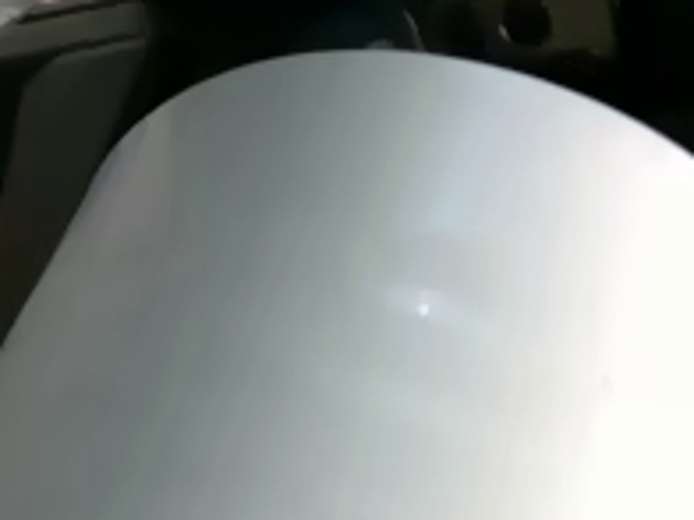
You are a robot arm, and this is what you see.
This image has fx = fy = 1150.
Pixel column 617, row 189 vs pixel column 483, row 12, which is nearer the lens?
pixel column 617, row 189
Is pixel column 384, row 199 nearer the camera than pixel column 8, row 224, or is it the reverse?
pixel column 384, row 199
Estimate the distance between the camera and pixel column 97, row 288. I need it in centimetres.
8.7 centimeters
